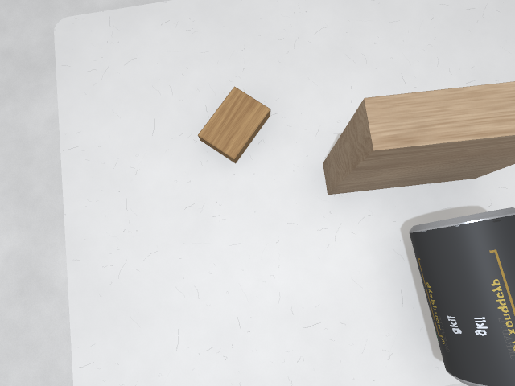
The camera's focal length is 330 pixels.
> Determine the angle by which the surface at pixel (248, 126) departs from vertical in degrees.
90
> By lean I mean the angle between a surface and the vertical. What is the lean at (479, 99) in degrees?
90
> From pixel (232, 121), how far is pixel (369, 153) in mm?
147
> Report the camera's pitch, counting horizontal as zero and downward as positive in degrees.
79
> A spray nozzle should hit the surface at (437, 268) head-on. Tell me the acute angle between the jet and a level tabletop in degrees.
23
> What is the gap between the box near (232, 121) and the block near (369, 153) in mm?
65
